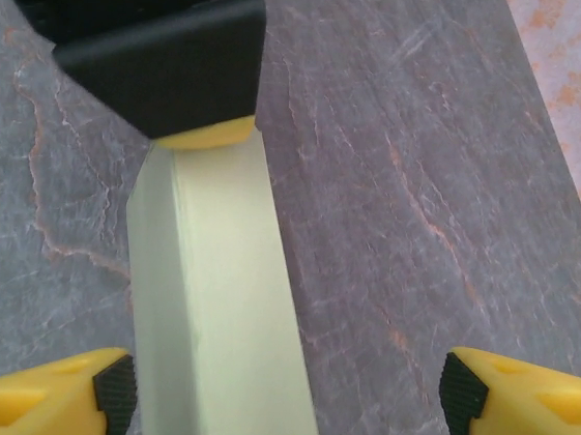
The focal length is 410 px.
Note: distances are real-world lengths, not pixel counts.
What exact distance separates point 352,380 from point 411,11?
1.414 feet

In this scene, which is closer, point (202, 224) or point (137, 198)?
point (202, 224)

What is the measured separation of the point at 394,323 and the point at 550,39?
1.750ft

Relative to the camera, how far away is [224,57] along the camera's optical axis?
112 millimetres

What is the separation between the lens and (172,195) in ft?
0.504

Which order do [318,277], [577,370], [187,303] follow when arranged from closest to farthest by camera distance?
[187,303] < [318,277] < [577,370]

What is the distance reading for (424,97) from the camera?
432 mm

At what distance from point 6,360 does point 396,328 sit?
0.244 meters

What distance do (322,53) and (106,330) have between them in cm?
30.1

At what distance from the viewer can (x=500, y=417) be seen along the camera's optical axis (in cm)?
7.0

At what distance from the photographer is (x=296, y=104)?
34.1 centimetres

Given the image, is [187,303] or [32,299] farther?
[32,299]

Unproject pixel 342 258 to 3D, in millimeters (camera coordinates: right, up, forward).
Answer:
(39, -31, 305)

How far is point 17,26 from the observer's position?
0.250 m

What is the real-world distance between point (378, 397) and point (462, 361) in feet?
0.711

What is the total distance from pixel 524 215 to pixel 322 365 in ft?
1.018

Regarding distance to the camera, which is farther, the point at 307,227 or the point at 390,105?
the point at 390,105

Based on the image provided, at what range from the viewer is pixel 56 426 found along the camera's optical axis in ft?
0.208

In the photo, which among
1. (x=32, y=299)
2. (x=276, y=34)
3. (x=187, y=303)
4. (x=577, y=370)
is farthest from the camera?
(x=577, y=370)

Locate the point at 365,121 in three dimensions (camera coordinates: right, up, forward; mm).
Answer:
(69, 88, 373)

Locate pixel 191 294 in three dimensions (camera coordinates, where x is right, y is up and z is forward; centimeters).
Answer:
(-3.5, -2.7, 14.1)

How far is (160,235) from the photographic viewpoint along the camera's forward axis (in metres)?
0.172

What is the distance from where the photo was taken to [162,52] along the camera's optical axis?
0.109m
